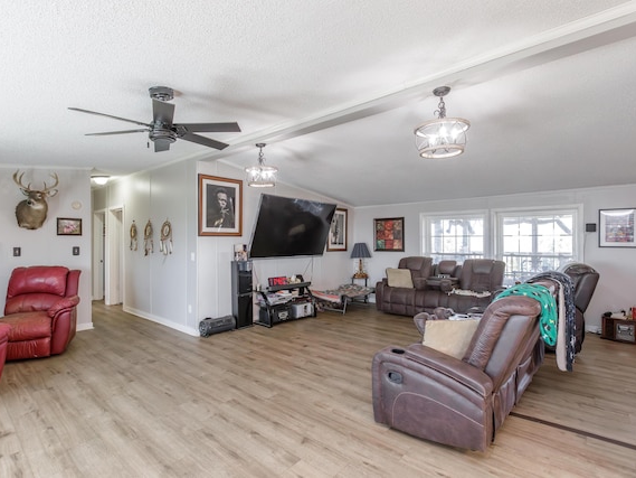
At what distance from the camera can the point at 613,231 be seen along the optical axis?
5.08 m

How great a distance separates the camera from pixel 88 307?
5157 millimetres

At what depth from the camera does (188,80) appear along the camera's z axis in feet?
8.23

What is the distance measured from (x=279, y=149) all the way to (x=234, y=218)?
4.62 ft

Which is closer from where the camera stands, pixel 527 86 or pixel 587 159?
pixel 527 86

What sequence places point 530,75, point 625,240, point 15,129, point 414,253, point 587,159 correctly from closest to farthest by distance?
point 530,75
point 15,129
point 587,159
point 625,240
point 414,253

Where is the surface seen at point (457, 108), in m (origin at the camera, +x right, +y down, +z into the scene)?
(1.29, -1.21, 3.18)

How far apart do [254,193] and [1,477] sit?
4388 millimetres

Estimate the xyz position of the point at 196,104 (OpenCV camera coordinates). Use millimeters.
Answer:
(-1074, -1179, 2964)

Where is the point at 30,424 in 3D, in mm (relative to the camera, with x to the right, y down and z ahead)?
(-2156, 1391, 2496)

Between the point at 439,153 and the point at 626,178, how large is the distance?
3.72m

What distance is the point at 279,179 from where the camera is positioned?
6.04 meters

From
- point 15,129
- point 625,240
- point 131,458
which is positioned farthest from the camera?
point 625,240

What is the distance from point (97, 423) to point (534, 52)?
3949 mm

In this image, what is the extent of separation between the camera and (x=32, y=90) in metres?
2.53

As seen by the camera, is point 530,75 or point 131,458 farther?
point 530,75

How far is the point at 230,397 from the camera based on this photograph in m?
2.95

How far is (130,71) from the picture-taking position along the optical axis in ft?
7.69

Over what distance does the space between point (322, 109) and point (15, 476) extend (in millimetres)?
3404

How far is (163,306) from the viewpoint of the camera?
5430 millimetres

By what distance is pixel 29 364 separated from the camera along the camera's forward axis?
370 centimetres

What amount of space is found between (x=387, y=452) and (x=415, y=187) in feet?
14.9

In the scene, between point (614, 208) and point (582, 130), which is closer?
point (582, 130)
